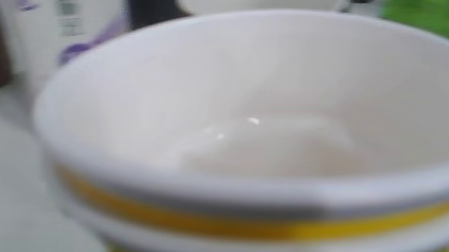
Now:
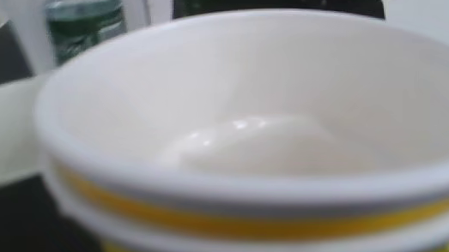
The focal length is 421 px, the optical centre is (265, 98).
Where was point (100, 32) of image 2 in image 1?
out of view
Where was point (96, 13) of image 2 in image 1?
out of view
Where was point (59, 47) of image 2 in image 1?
out of view
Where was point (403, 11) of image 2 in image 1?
out of view
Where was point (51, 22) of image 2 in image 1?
out of view
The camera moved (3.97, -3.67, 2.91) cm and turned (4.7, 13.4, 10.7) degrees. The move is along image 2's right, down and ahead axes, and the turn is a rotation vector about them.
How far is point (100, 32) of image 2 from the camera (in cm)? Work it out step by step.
Match in image 1: out of view, so can't triangulate
Depth by eye ≈ 32.5 cm
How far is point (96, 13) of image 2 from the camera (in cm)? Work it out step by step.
Match in image 1: out of view, so can't triangulate
Depth by eye ≈ 32.4 cm
